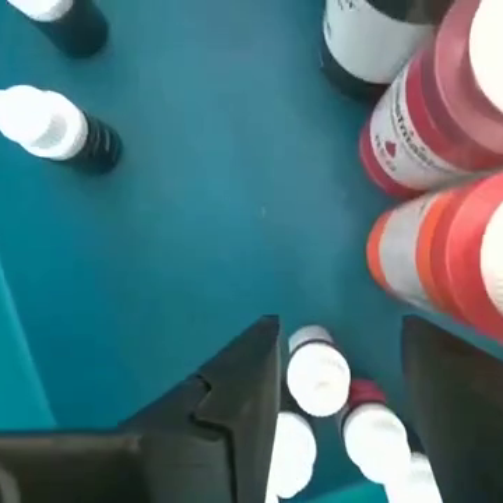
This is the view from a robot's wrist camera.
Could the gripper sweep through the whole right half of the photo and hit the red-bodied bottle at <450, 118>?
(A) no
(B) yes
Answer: (B) yes
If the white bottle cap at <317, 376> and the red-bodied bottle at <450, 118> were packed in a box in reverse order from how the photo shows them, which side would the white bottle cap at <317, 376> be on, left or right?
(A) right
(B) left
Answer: (A) right
